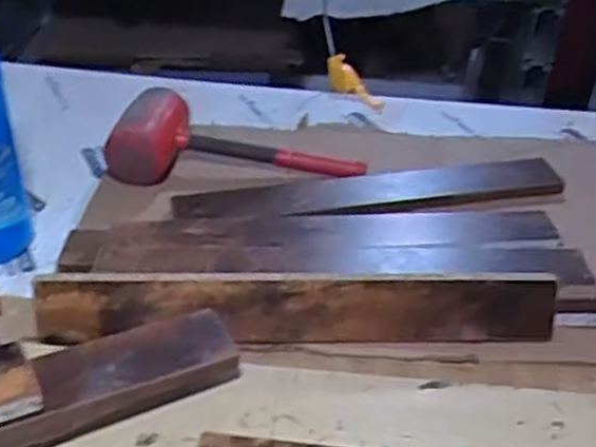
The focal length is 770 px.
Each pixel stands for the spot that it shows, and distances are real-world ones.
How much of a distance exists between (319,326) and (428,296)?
104 millimetres

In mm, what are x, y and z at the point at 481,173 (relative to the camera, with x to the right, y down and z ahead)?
(230, -63, 965)

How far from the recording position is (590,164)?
3.398ft

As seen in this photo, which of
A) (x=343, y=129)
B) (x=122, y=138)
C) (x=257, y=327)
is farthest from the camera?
(x=343, y=129)

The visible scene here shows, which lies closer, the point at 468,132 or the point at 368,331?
the point at 368,331

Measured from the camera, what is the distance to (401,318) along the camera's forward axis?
0.714 meters

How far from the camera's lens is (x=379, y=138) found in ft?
3.650

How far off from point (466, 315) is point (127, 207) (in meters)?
0.486

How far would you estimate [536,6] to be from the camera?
1667 millimetres

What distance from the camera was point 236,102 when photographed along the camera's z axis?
1218mm

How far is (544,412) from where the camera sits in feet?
2.113

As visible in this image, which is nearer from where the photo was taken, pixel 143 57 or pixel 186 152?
pixel 186 152

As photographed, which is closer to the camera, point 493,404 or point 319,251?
point 493,404

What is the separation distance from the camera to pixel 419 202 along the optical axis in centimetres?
91.4

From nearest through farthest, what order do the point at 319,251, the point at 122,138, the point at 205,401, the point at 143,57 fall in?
the point at 205,401 → the point at 319,251 → the point at 122,138 → the point at 143,57

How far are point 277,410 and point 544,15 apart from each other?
1321 mm

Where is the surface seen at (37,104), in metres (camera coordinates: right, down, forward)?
(-0.394, -0.179, 1.180)

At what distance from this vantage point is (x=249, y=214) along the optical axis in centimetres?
86.2

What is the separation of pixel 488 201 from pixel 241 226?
1.010ft

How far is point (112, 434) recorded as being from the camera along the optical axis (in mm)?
611

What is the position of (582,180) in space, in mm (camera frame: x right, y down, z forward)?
(363, -54, 978)

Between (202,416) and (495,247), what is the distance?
358 mm

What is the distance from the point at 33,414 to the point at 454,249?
0.433m
